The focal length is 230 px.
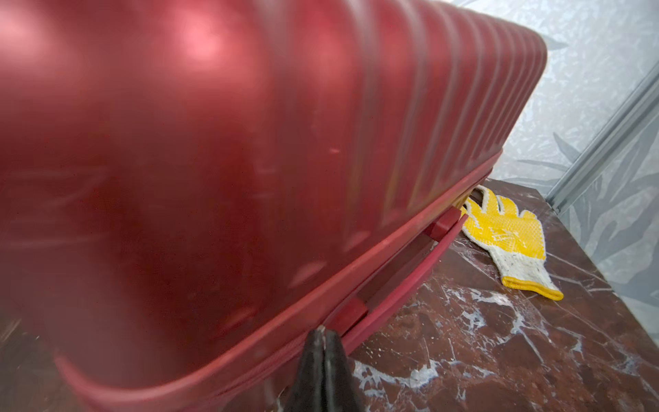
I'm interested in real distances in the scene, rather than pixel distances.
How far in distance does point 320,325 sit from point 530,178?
666 millimetres

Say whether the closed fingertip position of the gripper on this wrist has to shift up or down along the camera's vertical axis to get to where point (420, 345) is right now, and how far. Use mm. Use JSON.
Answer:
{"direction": "down", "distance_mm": 86}

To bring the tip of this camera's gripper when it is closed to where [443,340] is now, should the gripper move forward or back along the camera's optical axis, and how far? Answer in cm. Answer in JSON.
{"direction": "forward", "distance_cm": 15.8}

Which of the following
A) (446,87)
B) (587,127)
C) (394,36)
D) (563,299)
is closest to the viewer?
(394,36)

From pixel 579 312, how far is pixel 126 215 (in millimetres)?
468

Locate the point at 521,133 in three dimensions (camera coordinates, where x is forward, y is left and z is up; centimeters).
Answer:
(49.8, -43.1, 14.9)

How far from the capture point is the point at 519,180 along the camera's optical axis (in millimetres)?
546

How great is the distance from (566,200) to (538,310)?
0.373m

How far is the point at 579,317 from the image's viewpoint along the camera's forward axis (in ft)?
0.970

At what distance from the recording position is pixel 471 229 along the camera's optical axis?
0.381 metres

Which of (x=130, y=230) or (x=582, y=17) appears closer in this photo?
(x=130, y=230)

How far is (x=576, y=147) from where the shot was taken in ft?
1.587

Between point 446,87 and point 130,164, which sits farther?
point 446,87

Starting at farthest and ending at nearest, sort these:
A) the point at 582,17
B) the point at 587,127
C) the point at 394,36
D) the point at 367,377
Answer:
the point at 587,127 > the point at 582,17 > the point at 367,377 > the point at 394,36

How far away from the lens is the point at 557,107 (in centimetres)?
45.9

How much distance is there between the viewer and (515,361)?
246 millimetres

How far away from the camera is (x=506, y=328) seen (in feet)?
0.893

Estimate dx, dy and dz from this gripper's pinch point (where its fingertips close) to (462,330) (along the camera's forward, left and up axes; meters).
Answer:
(0.169, -0.160, -0.080)

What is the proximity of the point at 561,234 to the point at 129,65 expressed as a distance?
1.973ft

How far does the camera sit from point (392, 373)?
0.736 feet

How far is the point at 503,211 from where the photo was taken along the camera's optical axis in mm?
423

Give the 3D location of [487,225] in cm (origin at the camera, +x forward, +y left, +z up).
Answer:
(40.0, -28.7, -2.8)

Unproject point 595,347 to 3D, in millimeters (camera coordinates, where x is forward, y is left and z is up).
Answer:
(268, -317, -151)

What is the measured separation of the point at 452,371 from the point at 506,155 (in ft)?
1.616

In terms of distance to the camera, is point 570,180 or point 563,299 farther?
point 570,180

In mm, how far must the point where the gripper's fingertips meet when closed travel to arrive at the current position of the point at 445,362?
214

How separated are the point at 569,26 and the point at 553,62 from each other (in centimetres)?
4.9
